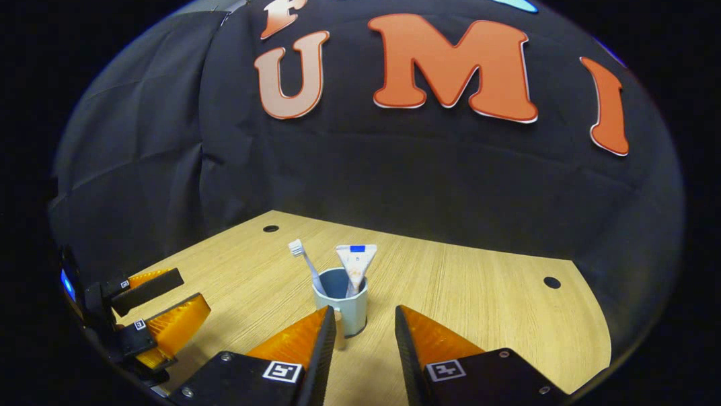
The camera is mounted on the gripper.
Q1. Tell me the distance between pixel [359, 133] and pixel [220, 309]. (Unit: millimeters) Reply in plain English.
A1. The distance is about 545 mm.

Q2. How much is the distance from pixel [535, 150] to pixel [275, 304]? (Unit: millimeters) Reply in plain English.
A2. ~643 mm

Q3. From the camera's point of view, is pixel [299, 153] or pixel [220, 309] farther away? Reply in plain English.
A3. Pixel [299, 153] is more distant.

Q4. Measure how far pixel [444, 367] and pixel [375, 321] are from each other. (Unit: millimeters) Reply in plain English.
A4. About 290 mm apart.

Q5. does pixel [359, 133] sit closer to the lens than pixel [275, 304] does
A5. no

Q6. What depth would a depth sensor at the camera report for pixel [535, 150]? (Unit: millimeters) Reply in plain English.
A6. It's 339 mm away.

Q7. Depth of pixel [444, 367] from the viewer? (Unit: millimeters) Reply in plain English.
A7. It's roughly 59 mm from the lens.

